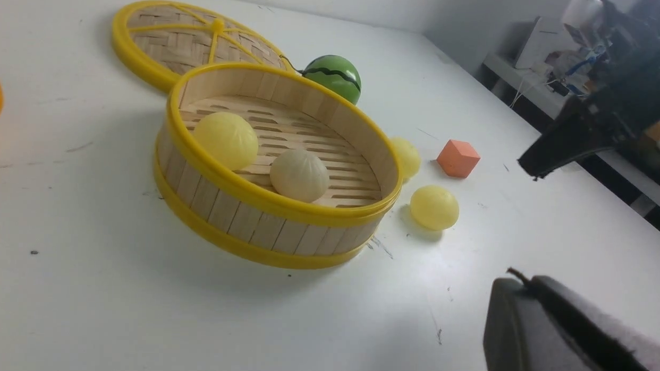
Prompt: Quick one: depth of point 253,247? [m] Tell me briefly.
Response: The camera is 0.372m from point 253,247.

Prompt: Given point 517,348 and point 40,362, return the one farther from the camera. Tell me briefly.
Response: Probably point 40,362.

Prompt: distance camera point 352,13
[m] Tell me briefly.
Response: Estimated at 0.995m.

